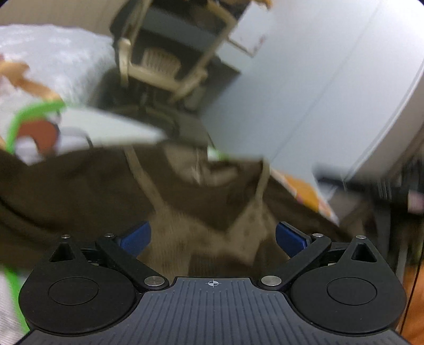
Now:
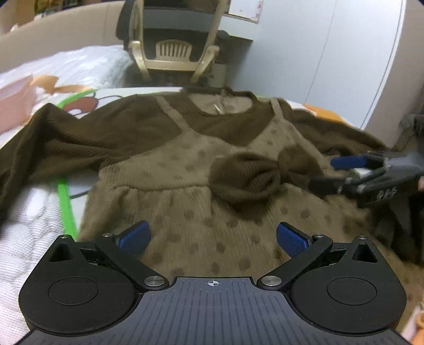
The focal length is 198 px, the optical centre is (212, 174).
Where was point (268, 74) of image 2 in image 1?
[245, 111]
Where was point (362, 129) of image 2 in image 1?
[327, 196]
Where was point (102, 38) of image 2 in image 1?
[95, 24]
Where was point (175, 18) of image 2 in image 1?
[175, 29]
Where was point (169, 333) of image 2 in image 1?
on the gripper
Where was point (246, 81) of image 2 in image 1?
[223, 110]
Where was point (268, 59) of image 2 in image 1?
[251, 97]
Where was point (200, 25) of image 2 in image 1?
[197, 44]
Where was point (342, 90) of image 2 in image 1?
[318, 153]
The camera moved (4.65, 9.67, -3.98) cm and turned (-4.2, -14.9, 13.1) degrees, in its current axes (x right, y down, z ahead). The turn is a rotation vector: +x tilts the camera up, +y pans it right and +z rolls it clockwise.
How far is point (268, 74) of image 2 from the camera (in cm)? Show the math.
Same point in image 1: (245, 111)
Lens distortion: too large to triangulate
Depth by eye ≈ 120.8 cm
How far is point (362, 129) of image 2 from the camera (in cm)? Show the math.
Same point in image 1: (327, 196)
Lens distortion: too large to triangulate
Depth by eye ≈ 63.0 cm
